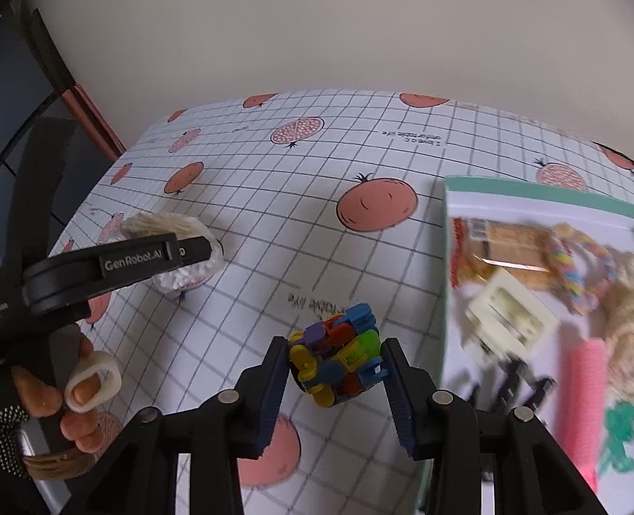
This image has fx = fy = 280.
The z-distance from the camera to the teal-rimmed shallow box located at (545, 190) is 16.7 cm.
The z-distance from the camera to pixel (407, 148) is 27.0 cm.
The z-distance from the camera to pixel (107, 221) is 40.0 cm.
The z-distance from the camera to pixel (143, 158) is 50.0 cm.
The z-distance from the camera to pixel (147, 178) is 42.6 cm.
The z-distance from the camera to pixel (210, 337) is 21.2 cm.
Judging by eye, pixel (552, 392) is 11.5 cm from the camera.
The range from the camera to pixel (166, 91) is 64.8 cm.
